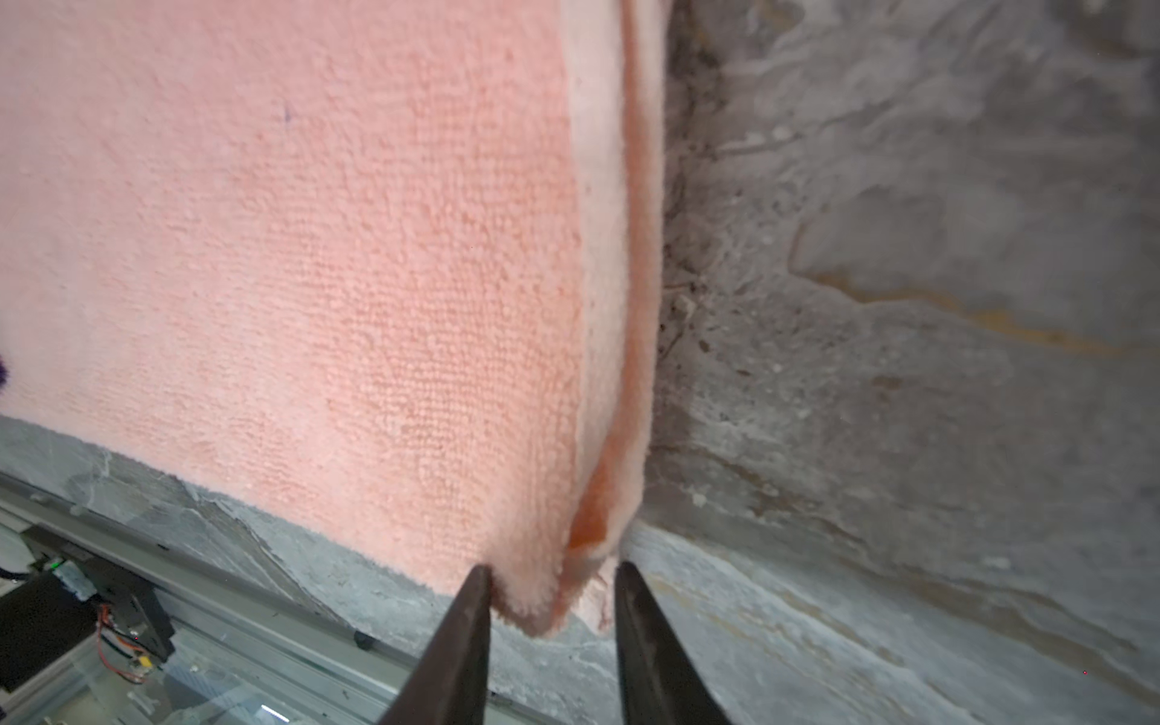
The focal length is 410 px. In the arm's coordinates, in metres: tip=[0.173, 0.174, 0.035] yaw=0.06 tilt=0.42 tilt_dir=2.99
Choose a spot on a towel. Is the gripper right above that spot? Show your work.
Towel: pixel (332, 207)
Going straight down, the gripper lands at: (550, 587)
Gap right in the picture ~ -0.047 m
Gap up in the picture ~ 0.077 m
Picture right, in the arm's axes = (cos(yaw), sin(yaw)) = (cos(0.06), sin(0.06)) = (0.998, 0.060)
Picture up, in the arm's axes = (-sin(yaw), cos(yaw)) = (-0.060, 0.998)
Move = gap right * picture right + gap up * picture up = -0.047 * (0.998, 0.060) + 0.077 * (-0.060, 0.998) = (-0.052, 0.074) m
Target = tip + move = (0.173, 0.174) + (-0.052, 0.074) = (0.121, 0.248) m
Length of the move = sqrt((-0.052)**2 + 0.074**2) = 0.090 m
Lined up (within 0.02 m)? 0.090 >= 0.02, so no
